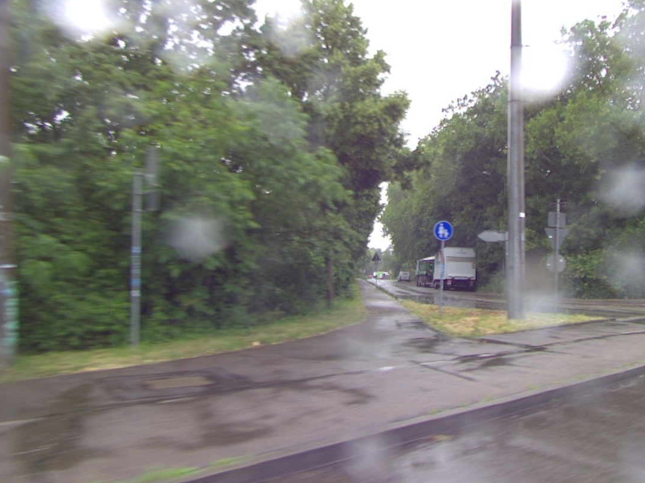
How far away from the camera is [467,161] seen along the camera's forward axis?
147 ft

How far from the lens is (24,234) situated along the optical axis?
901 cm

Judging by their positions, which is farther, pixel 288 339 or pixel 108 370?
pixel 288 339

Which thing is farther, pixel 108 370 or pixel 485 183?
pixel 485 183

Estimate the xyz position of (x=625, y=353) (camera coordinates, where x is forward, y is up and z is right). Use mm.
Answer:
(9411, -1769, 4969)

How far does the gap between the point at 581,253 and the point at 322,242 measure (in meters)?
22.3

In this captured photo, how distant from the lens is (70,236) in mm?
10256

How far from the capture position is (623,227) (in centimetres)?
3382

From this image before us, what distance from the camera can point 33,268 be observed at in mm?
8598

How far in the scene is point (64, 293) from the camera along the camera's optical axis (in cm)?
973

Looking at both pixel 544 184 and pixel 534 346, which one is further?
pixel 544 184

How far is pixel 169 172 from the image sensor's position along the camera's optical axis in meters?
10.7

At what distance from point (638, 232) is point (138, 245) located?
98.6 ft

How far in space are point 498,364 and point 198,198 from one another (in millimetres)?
5620

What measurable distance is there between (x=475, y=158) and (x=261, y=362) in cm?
4083

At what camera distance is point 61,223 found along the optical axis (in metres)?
10.2

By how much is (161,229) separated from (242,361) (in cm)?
316

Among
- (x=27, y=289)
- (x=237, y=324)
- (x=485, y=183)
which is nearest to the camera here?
(x=27, y=289)

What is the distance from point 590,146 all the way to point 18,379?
32479mm

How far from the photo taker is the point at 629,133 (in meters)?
35.9

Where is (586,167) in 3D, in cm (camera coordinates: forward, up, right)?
(3535, 434, 1597)

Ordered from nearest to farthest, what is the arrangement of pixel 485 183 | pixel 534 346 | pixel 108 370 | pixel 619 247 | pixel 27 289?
1. pixel 108 370
2. pixel 27 289
3. pixel 534 346
4. pixel 619 247
5. pixel 485 183

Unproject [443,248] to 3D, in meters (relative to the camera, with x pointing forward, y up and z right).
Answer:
(53.87, -0.66, 11.10)
